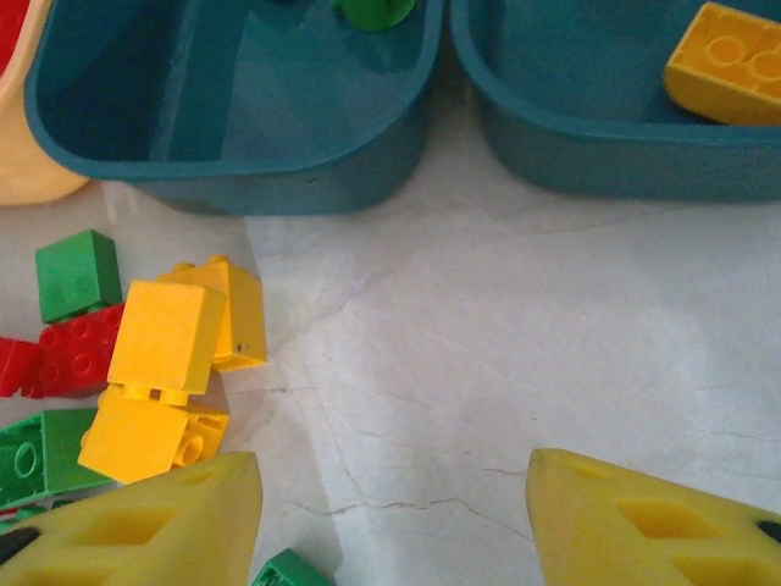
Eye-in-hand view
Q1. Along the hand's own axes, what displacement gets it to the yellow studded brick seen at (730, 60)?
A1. 12.9 cm right, then 7.3 cm up, then 13.4 cm forward.

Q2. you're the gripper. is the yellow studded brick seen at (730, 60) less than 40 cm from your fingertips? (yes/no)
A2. Yes.

